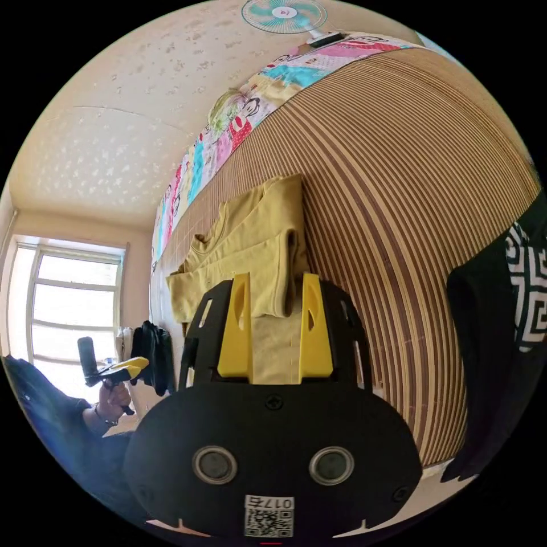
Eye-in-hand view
<question>In this picture, how far from the camera is the spot at (x=264, y=286)?</question>
<answer>234 millimeters.</answer>
<question>In this picture, how far from the camera is the spot at (x=286, y=139)?</question>
<answer>265 millimeters.</answer>
<question>In this picture, how far from the camera is the spot at (x=175, y=276)?</question>
<answer>469 millimeters.</answer>
<question>In this picture, how far from the camera is the spot at (x=281, y=332)?</question>
<answer>232 millimeters.</answer>
<question>In this picture, how far from the camera is the spot at (x=220, y=211)?</question>
<answer>349 millimeters.</answer>
